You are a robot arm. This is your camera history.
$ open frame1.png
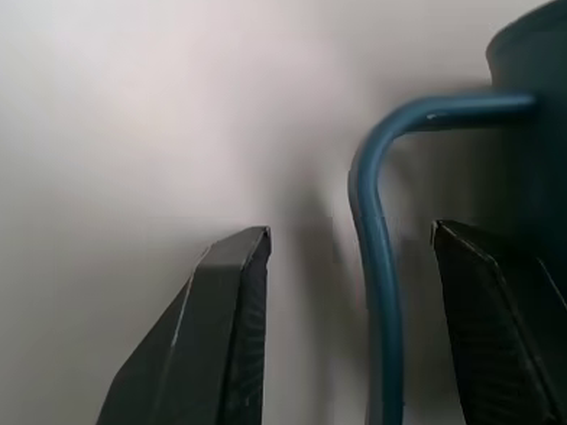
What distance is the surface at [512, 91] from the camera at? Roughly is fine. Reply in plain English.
About 8 centimetres from the camera.

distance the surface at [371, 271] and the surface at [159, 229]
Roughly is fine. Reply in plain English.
About 4 centimetres apart.

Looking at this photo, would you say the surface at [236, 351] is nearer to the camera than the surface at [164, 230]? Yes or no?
yes

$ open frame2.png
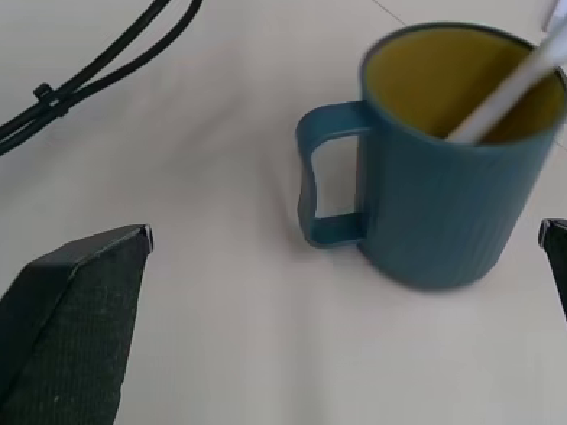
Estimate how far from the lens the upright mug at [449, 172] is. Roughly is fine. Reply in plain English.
20 centimetres or so.

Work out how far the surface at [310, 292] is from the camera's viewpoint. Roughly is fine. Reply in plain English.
Approximately 26 centimetres.

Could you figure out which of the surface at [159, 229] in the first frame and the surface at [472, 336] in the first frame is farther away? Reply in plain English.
The surface at [159, 229] in the first frame, by depth.

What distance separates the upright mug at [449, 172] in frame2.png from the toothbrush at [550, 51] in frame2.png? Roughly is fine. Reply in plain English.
I get 7 centimetres.

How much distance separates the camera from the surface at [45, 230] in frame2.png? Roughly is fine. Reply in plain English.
Its depth is about 29 centimetres.

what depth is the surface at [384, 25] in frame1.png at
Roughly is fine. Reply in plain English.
It's about 11 centimetres away.

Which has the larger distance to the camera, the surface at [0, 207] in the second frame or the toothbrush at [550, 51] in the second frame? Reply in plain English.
The surface at [0, 207] in the second frame, it's more distant.

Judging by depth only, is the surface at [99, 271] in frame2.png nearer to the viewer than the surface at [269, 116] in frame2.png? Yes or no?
yes

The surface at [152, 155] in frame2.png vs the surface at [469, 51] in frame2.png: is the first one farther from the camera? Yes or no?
yes

